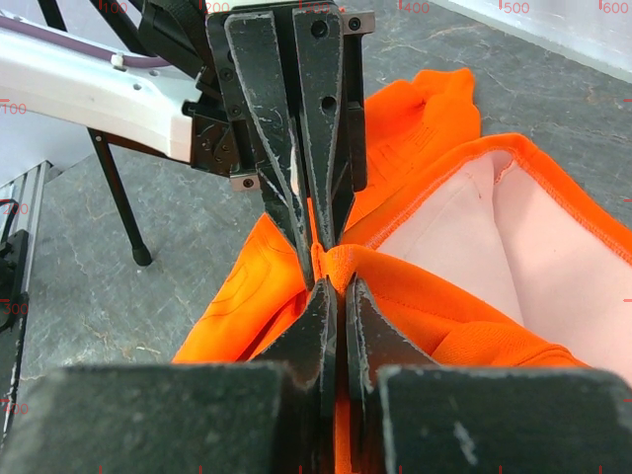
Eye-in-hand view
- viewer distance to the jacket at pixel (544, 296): 12 in.
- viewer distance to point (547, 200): 14 in.
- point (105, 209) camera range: 25 in.
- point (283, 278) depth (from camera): 15 in.
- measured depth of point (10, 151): 33 in.
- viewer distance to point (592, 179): 14 in.
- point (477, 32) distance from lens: 21 in.
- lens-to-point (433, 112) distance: 17 in.
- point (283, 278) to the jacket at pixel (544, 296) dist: 8 in.
